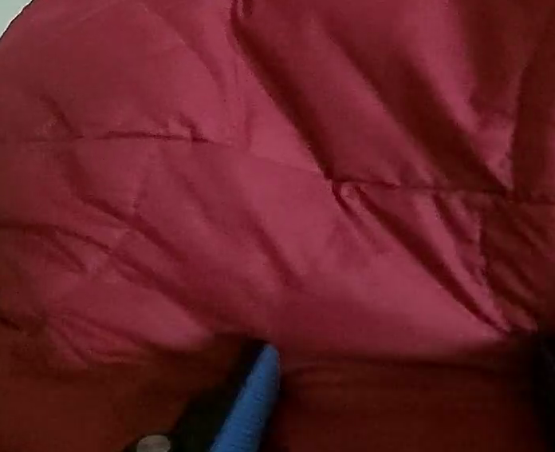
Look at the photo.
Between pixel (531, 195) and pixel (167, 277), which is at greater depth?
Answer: Pixel (167, 277)
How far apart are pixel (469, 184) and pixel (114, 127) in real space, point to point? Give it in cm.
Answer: 8.9 centimeters
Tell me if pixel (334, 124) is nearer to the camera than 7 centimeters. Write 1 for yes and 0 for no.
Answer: 0
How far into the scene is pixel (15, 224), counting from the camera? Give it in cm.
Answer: 13.2 centimeters
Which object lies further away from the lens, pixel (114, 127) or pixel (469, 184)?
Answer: Pixel (114, 127)
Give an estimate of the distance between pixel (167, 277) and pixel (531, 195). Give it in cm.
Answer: 8.6 centimeters
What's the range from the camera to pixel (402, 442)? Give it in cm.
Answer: 9.3 centimeters
